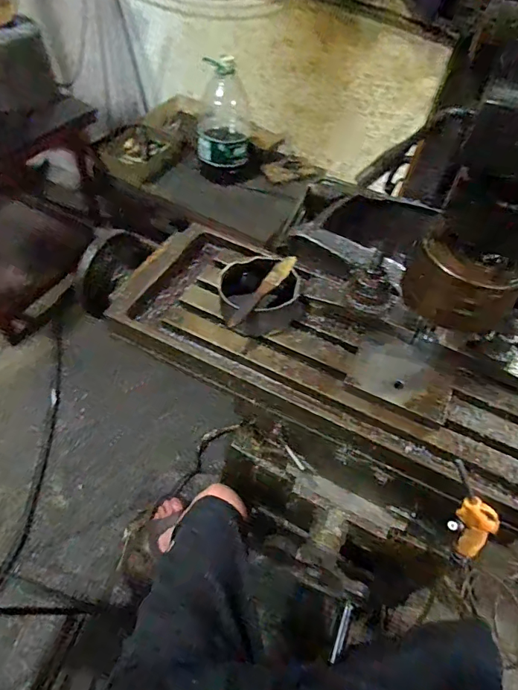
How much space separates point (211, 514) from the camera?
66.1cm

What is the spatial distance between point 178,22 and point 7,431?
173.9 centimetres

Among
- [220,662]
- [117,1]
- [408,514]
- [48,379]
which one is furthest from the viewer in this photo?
[117,1]

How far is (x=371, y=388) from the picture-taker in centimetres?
55.2

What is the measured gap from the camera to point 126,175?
5.192 feet

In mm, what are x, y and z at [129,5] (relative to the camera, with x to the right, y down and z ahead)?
(-509, -1333, 1710)

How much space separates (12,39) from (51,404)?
1.105m

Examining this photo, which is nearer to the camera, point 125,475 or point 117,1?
point 125,475

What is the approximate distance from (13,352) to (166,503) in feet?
3.066

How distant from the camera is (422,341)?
585mm

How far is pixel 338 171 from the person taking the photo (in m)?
1.721

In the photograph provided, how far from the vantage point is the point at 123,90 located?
2.070 metres

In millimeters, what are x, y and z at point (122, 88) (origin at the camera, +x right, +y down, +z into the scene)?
(-645, -1210, 2058)

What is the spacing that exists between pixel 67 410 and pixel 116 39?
1.550 meters

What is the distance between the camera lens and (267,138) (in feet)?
5.253

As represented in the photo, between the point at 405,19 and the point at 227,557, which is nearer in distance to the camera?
the point at 227,557

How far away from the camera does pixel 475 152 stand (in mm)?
667

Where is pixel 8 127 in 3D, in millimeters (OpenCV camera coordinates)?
(-824, -716, 1435)

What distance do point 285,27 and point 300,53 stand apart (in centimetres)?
9.2

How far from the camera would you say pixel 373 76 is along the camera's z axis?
4.944 ft

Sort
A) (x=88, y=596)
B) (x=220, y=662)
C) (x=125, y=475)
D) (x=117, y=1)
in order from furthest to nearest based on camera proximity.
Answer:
(x=117, y=1)
(x=125, y=475)
(x=88, y=596)
(x=220, y=662)

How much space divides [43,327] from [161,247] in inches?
46.05

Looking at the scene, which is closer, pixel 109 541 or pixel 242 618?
pixel 242 618
